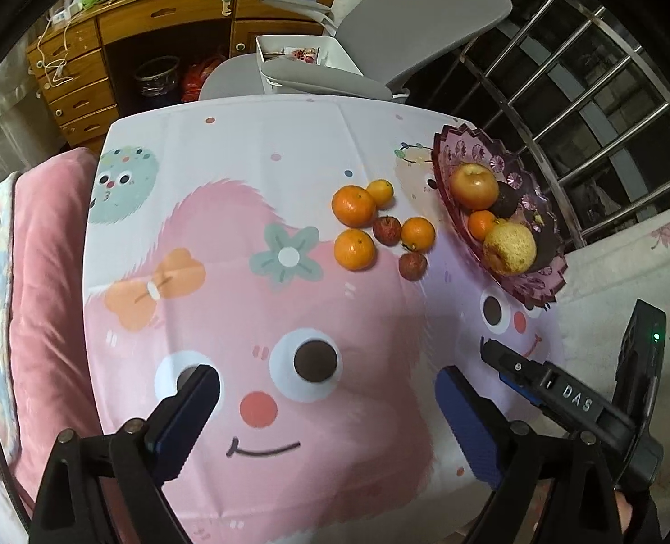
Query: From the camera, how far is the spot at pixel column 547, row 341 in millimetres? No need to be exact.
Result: 353 mm
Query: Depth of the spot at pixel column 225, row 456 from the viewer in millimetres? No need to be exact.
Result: 195 mm
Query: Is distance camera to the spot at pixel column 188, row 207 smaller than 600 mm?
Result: yes
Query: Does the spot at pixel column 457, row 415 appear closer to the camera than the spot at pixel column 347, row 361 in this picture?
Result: yes
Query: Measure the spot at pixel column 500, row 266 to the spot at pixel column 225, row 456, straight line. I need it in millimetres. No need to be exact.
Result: 359 mm
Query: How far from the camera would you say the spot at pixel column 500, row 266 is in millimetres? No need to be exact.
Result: 293 mm
